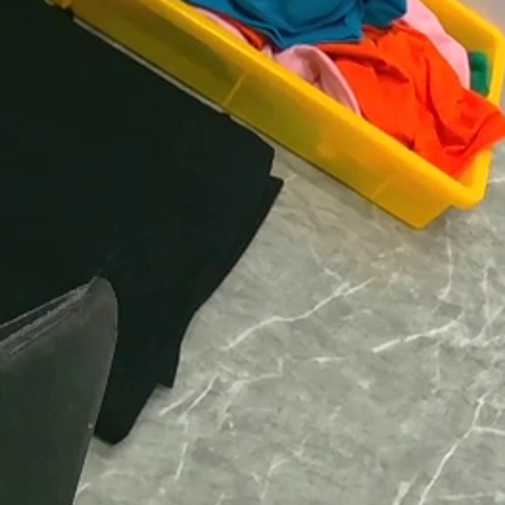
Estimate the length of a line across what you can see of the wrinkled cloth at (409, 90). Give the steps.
Real span ≈ 11.9 cm
Edges: (362, 43), (474, 156)
Span in pixels = √((474 − 362)² + (156 − 43)²) = 159 px
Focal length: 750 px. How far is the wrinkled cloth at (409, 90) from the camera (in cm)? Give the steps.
Distance = focal length × real span / span in pixels = 750 × 11.9 / 159 = 56.1 cm
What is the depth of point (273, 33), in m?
0.526
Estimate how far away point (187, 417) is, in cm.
39.2
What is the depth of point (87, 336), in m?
0.134
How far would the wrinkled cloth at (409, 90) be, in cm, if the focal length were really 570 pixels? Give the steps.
Distance = focal length × real span / span in pixels = 570 × 11.9 / 159 = 42.7 cm
